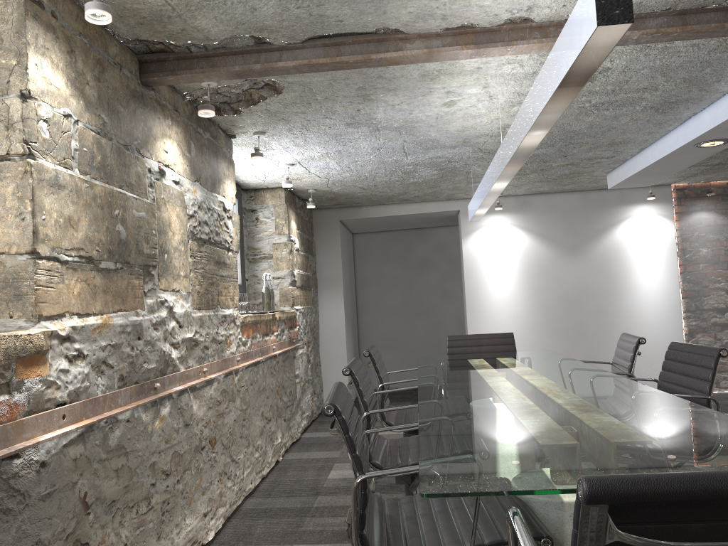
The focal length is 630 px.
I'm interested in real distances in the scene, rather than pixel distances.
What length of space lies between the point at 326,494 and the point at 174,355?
1.49 metres

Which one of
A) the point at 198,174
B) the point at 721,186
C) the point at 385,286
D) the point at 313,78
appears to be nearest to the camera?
the point at 313,78

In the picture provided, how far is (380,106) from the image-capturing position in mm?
3404

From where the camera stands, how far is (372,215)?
6769mm

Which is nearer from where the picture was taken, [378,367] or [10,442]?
[10,442]

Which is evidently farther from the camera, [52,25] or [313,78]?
[313,78]

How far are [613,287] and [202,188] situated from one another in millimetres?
4765

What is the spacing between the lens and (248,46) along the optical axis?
2.55m

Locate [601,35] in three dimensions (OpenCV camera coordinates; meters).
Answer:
(0.50, -0.50, 1.32)

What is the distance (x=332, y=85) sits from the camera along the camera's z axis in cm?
303

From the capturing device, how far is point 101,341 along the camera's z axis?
210 cm

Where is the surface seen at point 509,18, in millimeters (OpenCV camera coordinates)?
(561, -980, 2431)

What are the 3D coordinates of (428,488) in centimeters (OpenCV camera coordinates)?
(13, 44, 129)

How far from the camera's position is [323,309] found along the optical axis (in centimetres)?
677

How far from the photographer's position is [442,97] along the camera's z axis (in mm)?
3296

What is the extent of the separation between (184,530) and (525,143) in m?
2.09

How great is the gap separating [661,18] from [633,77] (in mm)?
735

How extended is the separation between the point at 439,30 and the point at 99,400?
1.83 m

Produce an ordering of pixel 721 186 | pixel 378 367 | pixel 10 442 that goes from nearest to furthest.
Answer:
pixel 10 442 → pixel 378 367 → pixel 721 186

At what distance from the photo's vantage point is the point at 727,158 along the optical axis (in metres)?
5.31

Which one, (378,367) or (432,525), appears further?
(378,367)

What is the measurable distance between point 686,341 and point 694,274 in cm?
74

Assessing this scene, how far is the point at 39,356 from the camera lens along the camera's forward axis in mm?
1734
